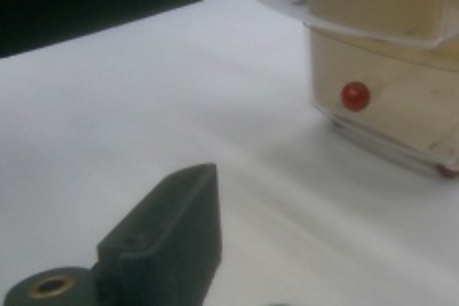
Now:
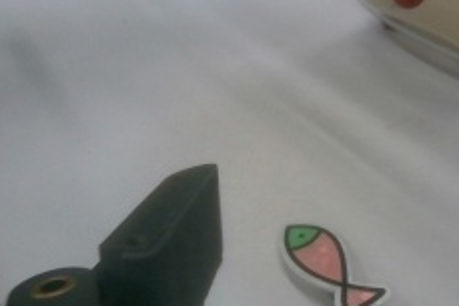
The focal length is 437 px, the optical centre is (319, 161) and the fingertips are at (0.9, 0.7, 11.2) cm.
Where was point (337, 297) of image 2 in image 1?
out of view
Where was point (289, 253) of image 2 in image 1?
out of view
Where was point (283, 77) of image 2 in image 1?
[246, 170]
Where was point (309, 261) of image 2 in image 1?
out of view
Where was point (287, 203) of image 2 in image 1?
[260, 286]
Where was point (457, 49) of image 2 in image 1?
[399, 142]
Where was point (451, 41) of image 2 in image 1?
[394, 136]
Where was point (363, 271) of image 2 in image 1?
out of view
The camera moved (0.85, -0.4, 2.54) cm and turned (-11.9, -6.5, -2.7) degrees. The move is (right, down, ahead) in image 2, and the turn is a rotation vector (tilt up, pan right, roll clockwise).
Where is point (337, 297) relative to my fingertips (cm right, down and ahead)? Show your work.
In image 1: out of view, so can't triangulate
Depth by eye ≈ 15.4 cm
Right of the camera = (x − centre x) × depth / focal length = (337 − 319) × 15.4 / 437 = 0.6 cm
Down from the camera = (y − centre y) × depth / focal length = (297 − 161) × 15.4 / 437 = 4.8 cm
From the fingertips = (right, down, depth) − fingertips = (0.6, 4.8, 15.4) − (0.9, 0.7, 11.2) = (-0.3, 4.1, 4.2) cm
Between the fingers? no
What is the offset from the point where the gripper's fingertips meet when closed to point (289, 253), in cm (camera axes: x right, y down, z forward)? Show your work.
In image 1: out of view, so can't triangulate
Depth by eye ≈ 17.3 cm
Right of the camera = (x − centre x) × depth / focal length = (289 − 319) × 17.3 / 437 = -1.2 cm
Down from the camera = (y − centre y) × depth / focal length = (253 − 161) × 17.3 / 437 = 3.6 cm
From the fingertips = (right, down, depth) − fingertips = (-1.2, 3.6, 17.3) − (0.9, 0.7, 11.2) = (-2.1, 2.9, 6.1) cm
Between the fingers? no
